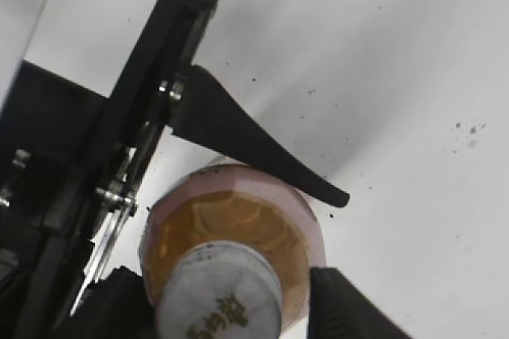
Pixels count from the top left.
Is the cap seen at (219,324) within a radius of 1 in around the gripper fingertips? Yes.
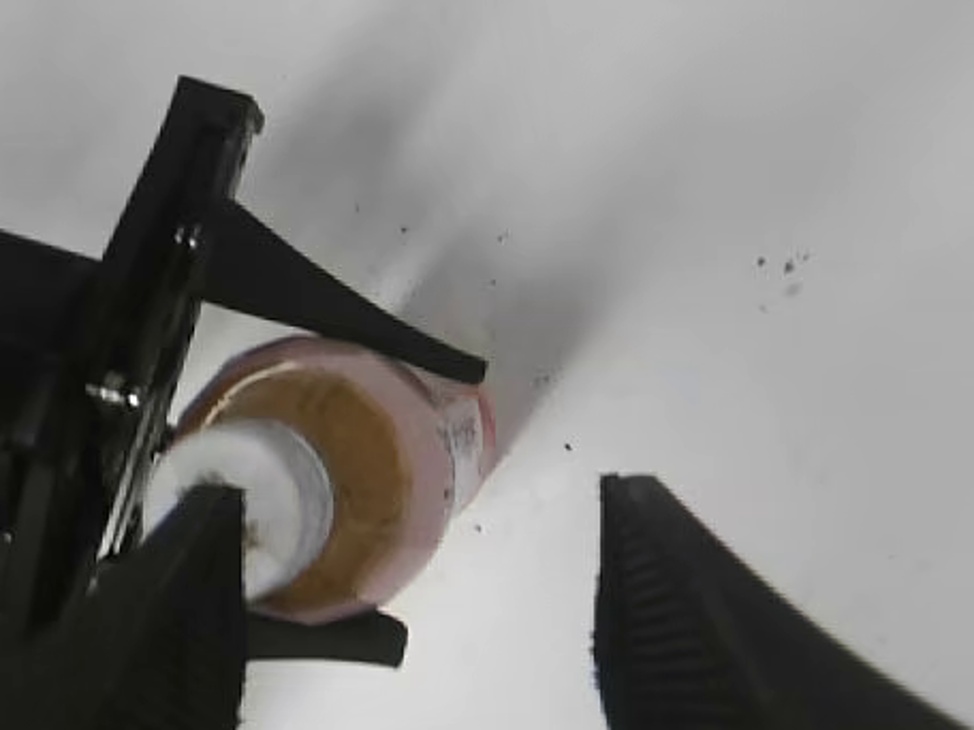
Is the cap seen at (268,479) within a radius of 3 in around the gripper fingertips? Yes.
